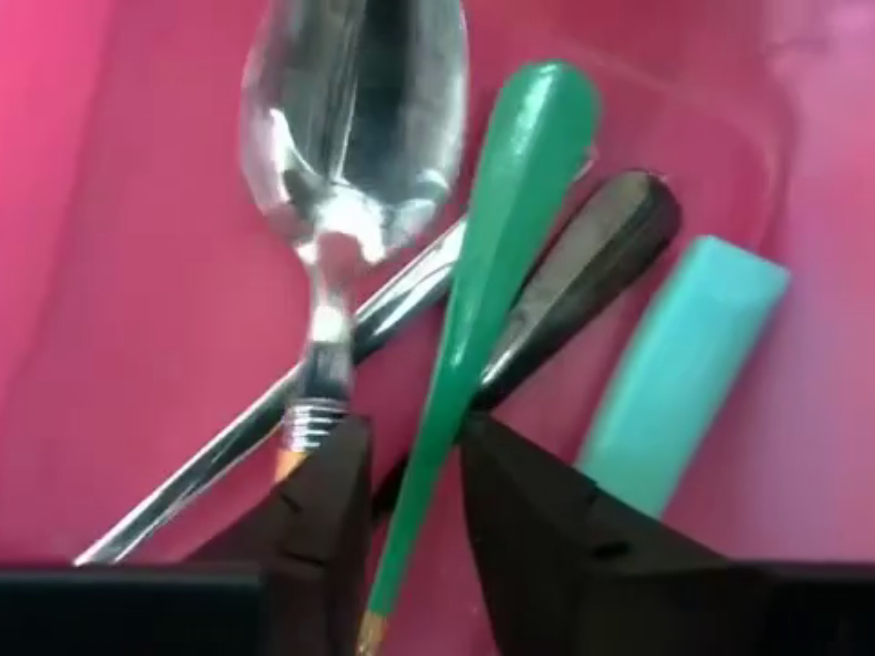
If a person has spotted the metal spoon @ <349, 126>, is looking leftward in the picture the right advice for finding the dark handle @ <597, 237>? no
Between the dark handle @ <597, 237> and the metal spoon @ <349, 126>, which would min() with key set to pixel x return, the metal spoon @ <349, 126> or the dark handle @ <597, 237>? the metal spoon
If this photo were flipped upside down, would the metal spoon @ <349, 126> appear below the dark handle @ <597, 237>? yes
